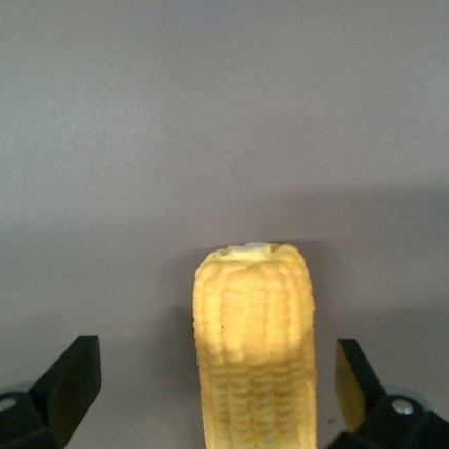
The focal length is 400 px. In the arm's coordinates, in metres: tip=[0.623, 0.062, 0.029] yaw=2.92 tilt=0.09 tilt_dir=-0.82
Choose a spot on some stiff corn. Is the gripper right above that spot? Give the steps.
Stiff corn: pixel (255, 349)
Where the gripper would land: (221, 347)
Error right in the image ≈ 0.014 m
Error up in the image ≈ 0.005 m
Image right, in the arm's axes = (cos(yaw), sin(yaw)) = (cos(2.92), sin(2.92)) = (-0.976, 0.220)
Image up, in the arm's axes = (-sin(yaw), cos(yaw)) = (-0.220, -0.976)
Move = error right · image right + error up · image up = 0.014 · (-0.976, 0.220) + 0.005 · (-0.220, -0.976) = (-0.015, -0.002) m
Goal = tip + move = (0.623, 0.062) + (-0.015, -0.002) = (0.608, 0.060) m
Length of the move = √((-0.015)² + (-0.002)²) = 0.015 m
Lined up (within 0.02 m)? 0.015 < 0.02, so yes
